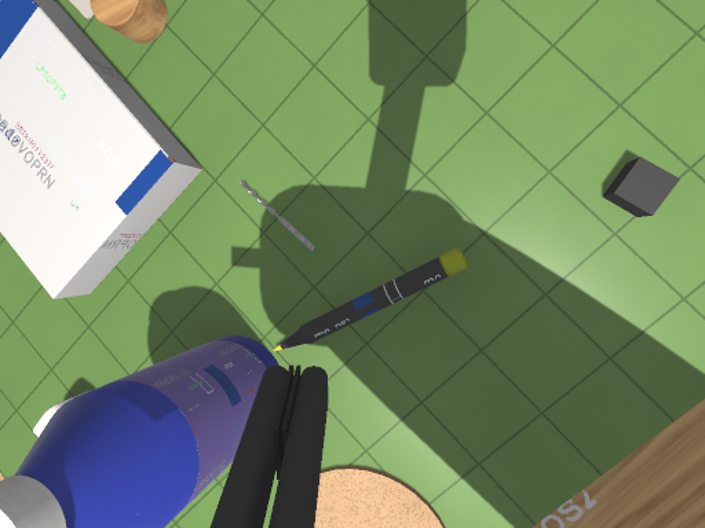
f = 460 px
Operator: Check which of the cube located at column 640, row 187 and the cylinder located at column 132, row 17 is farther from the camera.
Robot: The cylinder, by depth.
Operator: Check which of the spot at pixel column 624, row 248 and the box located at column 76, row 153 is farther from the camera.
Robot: The box located at column 76, row 153, by depth.
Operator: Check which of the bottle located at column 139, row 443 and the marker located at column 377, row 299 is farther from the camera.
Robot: The marker, by depth.
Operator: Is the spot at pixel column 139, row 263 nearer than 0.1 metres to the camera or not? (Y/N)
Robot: N
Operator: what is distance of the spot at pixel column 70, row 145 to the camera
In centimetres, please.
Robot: 25.3 centimetres from the camera.
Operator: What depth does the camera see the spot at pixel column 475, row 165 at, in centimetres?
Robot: Its depth is about 23.2 centimetres.
